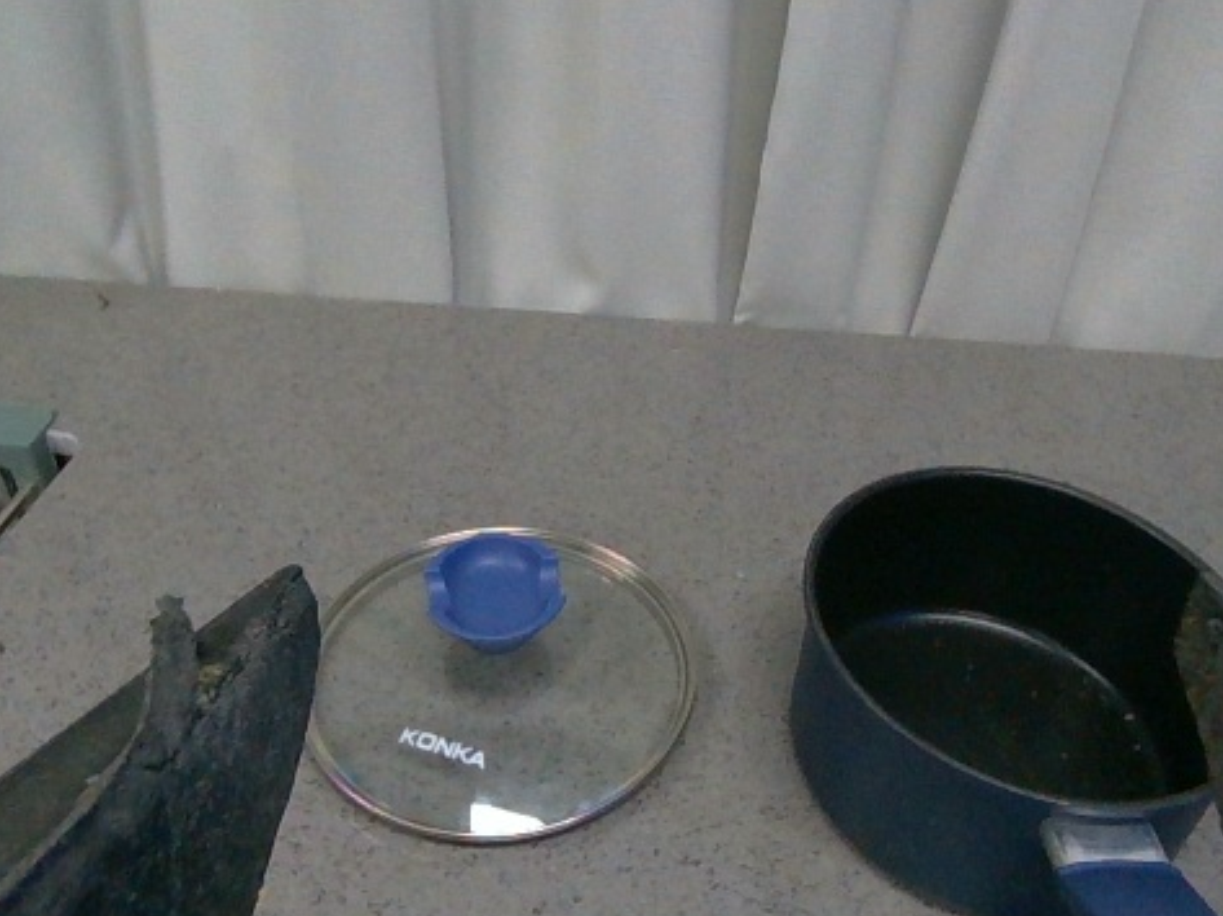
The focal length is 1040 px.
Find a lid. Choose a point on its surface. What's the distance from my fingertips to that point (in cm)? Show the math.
Where the fingertips would meet: pixel (749, 604), depth ≈ 10.2 cm
Lid: pixel (505, 671), depth ≈ 44.7 cm
Forward = object depth - fingertip depth = 44.7 - 10.2 = 34.5 cm
Right of the fingertips ≈ -7.1 cm
Down from the fingertips ≈ 9.2 cm
Straight-line distance = sqrt(forward^2 + right^2 + down^2) = sqrt(34.5^2 + (-7.1)^2 + 9.2^2) = 36.4 cm
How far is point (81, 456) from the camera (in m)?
0.56
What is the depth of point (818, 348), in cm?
70.5
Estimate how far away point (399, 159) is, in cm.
66.2
